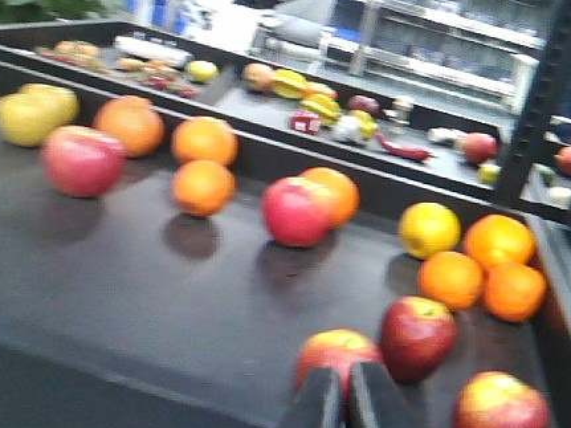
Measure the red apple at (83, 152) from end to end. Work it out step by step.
Physical size ~ 9.2 cm
Endpoints: (83, 126), (83, 196)
Size in pixels = 196 - 126 = 70 px
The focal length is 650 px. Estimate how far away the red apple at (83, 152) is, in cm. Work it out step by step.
Depth = focal length * physical size / size in pixels = 650 * 9.2 / 70 = 85.4 cm
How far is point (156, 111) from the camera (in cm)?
110.2
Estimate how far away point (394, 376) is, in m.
0.632
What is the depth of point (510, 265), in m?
0.833
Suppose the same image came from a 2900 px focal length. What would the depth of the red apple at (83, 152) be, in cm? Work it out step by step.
Depth = focal length * physical size / size in pixels = 2900 * 9.2 / 70 = 381.1 cm
